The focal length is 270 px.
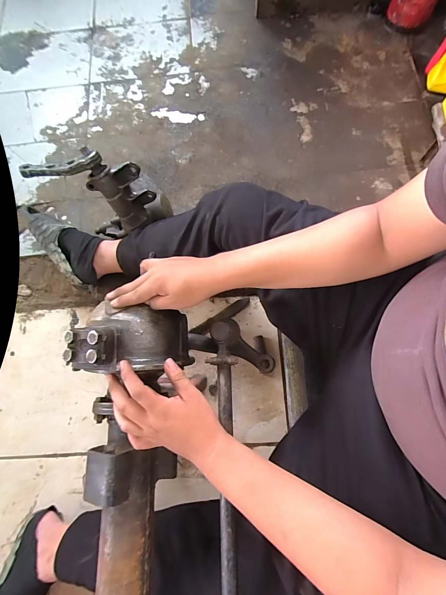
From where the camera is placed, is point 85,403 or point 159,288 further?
point 85,403

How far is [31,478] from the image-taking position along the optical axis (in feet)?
2.176

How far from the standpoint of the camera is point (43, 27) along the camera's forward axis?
3.280 feet

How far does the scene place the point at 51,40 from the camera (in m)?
0.985

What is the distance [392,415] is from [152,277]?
35.7 centimetres

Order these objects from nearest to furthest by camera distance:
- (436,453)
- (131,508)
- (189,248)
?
(436,453), (131,508), (189,248)

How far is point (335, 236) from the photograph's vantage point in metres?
0.376

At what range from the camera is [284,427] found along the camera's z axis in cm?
71.3

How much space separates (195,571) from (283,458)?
21.1cm

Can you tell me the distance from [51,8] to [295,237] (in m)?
1.363

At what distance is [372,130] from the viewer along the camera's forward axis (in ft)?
2.927

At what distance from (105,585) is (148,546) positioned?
0.063 meters

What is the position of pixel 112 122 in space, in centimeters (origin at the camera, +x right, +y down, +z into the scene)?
(-37.6, -59.5, 92.1)

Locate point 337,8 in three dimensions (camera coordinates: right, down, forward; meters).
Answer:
(0.418, -1.052, 0.988)

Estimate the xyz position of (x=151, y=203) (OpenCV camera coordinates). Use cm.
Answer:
(-18.7, -24.7, 71.3)

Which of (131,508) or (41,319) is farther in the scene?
(41,319)

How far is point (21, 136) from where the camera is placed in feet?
2.914

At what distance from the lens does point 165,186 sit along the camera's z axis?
34.28 inches

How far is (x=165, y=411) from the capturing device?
35.7 centimetres

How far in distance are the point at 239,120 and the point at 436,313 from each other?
2.993ft

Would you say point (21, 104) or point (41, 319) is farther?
point (21, 104)

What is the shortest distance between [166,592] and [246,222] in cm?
61.7

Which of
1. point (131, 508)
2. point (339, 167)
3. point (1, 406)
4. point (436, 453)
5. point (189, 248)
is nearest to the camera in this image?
point (436, 453)
